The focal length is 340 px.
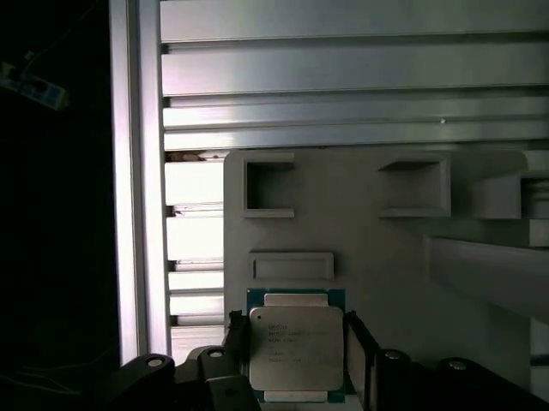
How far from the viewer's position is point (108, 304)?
1.07m

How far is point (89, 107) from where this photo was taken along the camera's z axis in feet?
3.47

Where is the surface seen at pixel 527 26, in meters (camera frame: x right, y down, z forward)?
(0.186, -0.136, 0.246)

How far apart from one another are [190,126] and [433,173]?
17.0cm

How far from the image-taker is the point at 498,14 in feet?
0.81

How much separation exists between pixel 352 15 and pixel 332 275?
0.19m

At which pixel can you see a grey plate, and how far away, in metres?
(377,256), 0.240 metres

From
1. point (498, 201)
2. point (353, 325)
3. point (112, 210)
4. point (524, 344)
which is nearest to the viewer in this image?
point (353, 325)

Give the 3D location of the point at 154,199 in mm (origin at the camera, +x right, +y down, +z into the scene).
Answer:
(-86, -9, 248)

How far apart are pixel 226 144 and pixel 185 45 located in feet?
0.26

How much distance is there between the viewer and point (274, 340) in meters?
0.15

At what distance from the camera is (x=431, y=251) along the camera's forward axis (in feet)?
0.77

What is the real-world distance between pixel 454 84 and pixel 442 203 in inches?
4.09

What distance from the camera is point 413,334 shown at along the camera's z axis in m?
0.24

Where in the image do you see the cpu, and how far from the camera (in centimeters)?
(296, 351), 15.1 centimeters

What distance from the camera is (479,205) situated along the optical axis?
234 mm

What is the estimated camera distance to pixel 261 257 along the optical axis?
0.23 metres

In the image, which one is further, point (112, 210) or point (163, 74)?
point (112, 210)

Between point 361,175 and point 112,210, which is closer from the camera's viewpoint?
point 361,175
